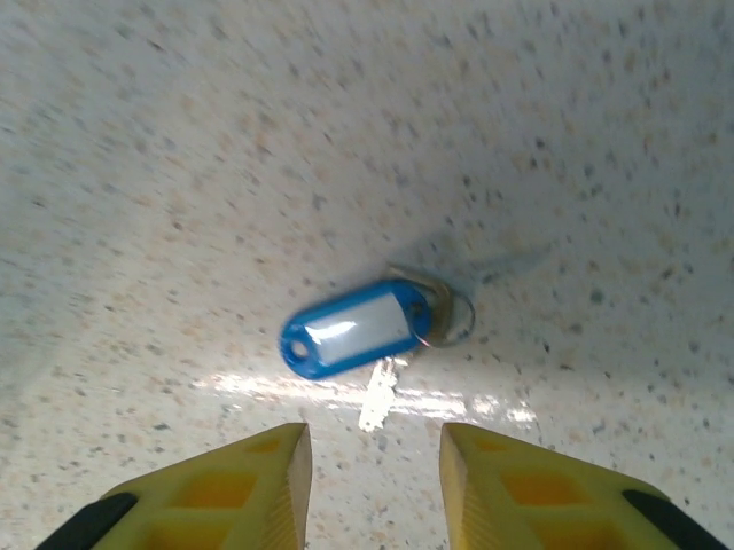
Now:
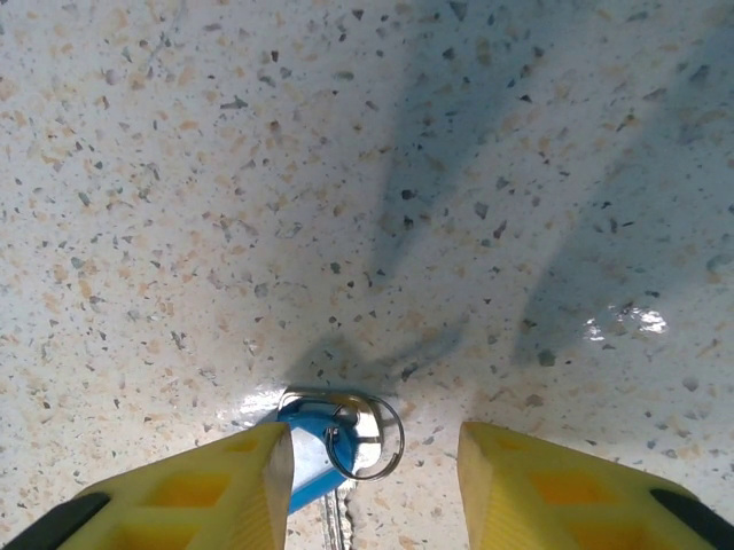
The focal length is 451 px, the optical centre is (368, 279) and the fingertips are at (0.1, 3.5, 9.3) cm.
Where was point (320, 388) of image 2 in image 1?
[417, 272]
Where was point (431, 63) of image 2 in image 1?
[592, 59]
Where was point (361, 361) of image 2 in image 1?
[457, 259]
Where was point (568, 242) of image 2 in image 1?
[642, 212]
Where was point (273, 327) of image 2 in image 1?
[399, 213]
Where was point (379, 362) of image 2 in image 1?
[470, 264]
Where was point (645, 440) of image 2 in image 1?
[647, 383]
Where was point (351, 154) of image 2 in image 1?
[513, 103]
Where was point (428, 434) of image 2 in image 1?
[485, 335]
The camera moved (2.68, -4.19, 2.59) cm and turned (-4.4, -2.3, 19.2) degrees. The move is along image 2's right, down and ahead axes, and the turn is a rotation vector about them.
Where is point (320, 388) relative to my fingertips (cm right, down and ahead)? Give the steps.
In image 1: (417, 272)
Lens distortion: small
Without the rotation = (417, 272) rotated by (4.4, 2.3, -19.2) degrees = (425, 219)
Parallax in y = 219 - 388 = -169 px
Pixels from centre = 219 - 279 = -60 px
Depth = (focal length * move down - pixels from centre * move ahead) / parallax = (451 * (-4.19) - (-60) * 2.59) / (-169) = (-1889.69 - (-155.4)) / (-169) = -1734.29 / (-169) = 10.3 cm
Right of the camera = (x - centre x) * depth / focal length = (320 - 368) * 10.3 / 451 = -1.1 cm
Down from the camera = (y - centre y) * depth / focal length = (388 - 279) * 10.3 / 451 = 2.5 cm
Offset = (right, down, depth) - fingertips = (-1.1, 2.5, 10.3) - (0.1, 3.5, 9.3) = (-1.2, -1.0, 1.0) cm
If I closed now, would that point be between the fingertips? maybe
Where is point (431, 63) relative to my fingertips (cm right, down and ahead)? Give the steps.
In image 1: (592, 59)
Lens distortion: small
Without the rotation = (592, 59) rotated by (4.4, 2.3, -19.2) degrees = (529, -60)
Parallax in y = -60 - 63 = -123 px
Pixels from centre = -60 - 279 = -339 px
Depth = (focal length * move down - pixels from centre * move ahead) / parallax = (451 * (-4.19) - (-339) * 2.59) / (-123) = (-1889.69 - (-878.01)) / (-123) = -1011.68 / (-123) = 8.2 cm
Right of the camera = (x - centre x) * depth / focal length = (431 - 368) * 8.2 / 451 = 1.1 cm
Down from the camera = (y - centre y) * depth / focal length = (63 - 279) * 8.2 / 451 = -3.9 cm
Offset = (right, down, depth) - fingertips = (1.1, -3.9, 8.2) - (0.1, 3.5, 9.3) = (1.0, -7.4, -1.1) cm
If I closed now, would that point be between the fingertips? no
